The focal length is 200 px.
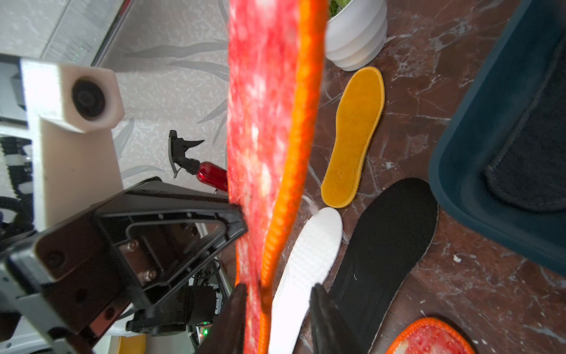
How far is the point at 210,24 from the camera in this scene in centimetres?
48.0

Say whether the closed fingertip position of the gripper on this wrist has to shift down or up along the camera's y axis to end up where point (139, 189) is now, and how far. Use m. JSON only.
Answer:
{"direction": "up", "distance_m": 0.044}

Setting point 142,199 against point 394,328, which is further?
point 394,328

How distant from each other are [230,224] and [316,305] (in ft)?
0.202

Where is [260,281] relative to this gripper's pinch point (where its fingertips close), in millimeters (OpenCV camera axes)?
(-8, -8, -6)

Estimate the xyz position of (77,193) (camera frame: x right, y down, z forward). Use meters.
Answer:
(-0.111, 0.008, 0.111)

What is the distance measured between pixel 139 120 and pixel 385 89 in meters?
0.541

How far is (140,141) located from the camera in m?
0.510

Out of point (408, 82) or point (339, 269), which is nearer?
point (339, 269)

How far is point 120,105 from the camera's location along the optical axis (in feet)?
0.422

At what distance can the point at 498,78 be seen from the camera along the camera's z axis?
0.608 feet

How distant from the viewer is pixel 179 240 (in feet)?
0.451

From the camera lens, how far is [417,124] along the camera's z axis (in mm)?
269

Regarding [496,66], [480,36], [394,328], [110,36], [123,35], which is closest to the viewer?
[496,66]

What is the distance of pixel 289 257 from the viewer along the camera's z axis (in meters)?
0.332

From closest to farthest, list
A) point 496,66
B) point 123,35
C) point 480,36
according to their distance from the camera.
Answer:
point 496,66
point 480,36
point 123,35

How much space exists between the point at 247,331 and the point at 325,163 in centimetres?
27.1

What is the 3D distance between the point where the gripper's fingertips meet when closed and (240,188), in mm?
51

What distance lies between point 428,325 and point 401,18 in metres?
0.425

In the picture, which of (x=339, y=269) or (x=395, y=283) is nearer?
(x=395, y=283)

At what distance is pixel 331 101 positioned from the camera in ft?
1.278

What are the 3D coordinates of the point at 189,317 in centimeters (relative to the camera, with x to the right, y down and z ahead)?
(-15.6, 23.3, 35.7)

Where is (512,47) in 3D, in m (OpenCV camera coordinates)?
(0.213, -0.109, 0.179)

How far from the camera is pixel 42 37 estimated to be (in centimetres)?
36.2

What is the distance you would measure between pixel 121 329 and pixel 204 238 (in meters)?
0.297

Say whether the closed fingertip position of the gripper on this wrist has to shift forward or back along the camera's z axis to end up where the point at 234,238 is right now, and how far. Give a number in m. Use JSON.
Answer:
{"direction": "forward", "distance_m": 0.022}

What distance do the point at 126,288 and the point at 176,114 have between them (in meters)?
0.488
